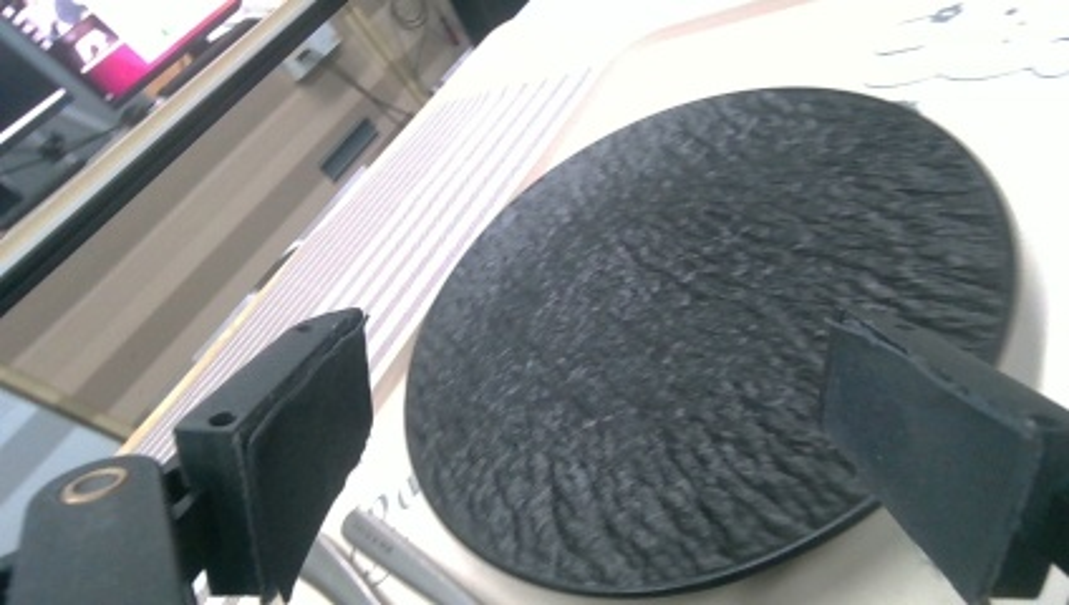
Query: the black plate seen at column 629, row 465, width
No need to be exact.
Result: 19 cm
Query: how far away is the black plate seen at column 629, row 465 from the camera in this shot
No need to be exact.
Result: 16 cm
